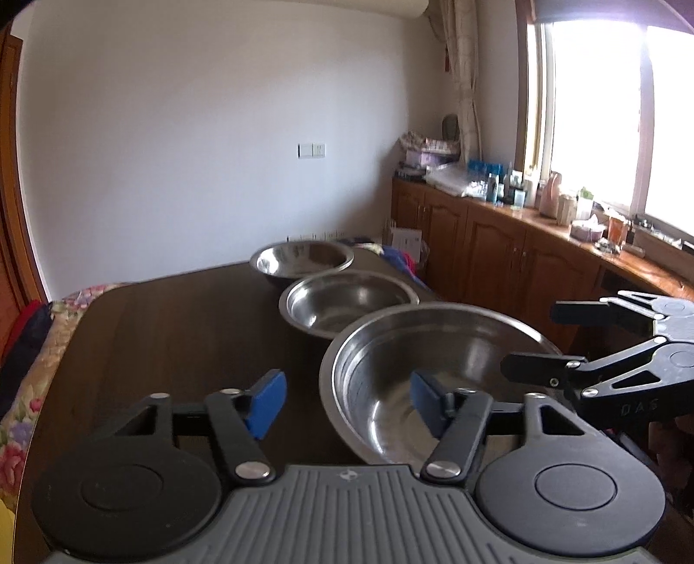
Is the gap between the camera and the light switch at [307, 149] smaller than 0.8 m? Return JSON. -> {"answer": false}
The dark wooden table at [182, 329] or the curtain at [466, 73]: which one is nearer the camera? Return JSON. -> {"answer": "dark wooden table"}
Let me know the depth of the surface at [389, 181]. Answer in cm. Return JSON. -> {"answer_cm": 195.5}
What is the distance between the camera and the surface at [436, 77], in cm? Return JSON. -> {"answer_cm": 170.4}
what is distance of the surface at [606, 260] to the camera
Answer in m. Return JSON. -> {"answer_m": 0.835}
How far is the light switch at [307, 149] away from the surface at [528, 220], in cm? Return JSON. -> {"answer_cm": 122.8}
